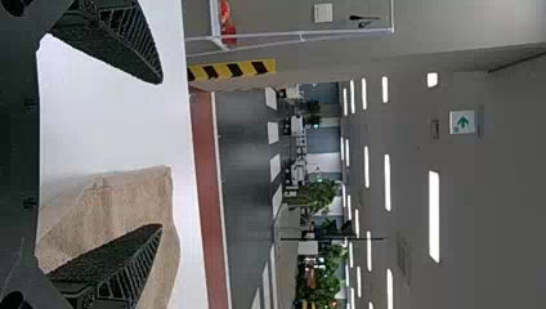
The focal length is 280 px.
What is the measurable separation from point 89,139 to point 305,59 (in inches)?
73.42

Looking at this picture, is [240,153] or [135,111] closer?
[135,111]

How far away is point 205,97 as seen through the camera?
113.30 inches

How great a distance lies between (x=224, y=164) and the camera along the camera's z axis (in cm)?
340.3

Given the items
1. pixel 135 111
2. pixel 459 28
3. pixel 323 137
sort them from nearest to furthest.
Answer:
1. pixel 135 111
2. pixel 459 28
3. pixel 323 137

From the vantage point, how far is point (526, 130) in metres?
2.163

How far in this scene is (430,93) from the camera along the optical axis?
3843mm

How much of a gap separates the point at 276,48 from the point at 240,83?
56.4 centimetres

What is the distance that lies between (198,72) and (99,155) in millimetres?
1954

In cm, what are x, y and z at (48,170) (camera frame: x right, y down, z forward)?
(-20.5, 1.6, 25.1)

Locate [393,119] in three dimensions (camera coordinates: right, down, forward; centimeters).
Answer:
(245.0, -69.9, 566.7)

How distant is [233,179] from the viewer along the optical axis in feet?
12.259

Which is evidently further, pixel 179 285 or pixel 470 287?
pixel 470 287

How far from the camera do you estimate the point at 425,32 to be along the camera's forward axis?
1854mm

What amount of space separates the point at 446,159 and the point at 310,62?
2.533m

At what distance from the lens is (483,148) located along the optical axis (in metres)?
2.715

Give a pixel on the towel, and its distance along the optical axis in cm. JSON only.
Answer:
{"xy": [121, 198], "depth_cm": 33.3}

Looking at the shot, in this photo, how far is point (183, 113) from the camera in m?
0.523
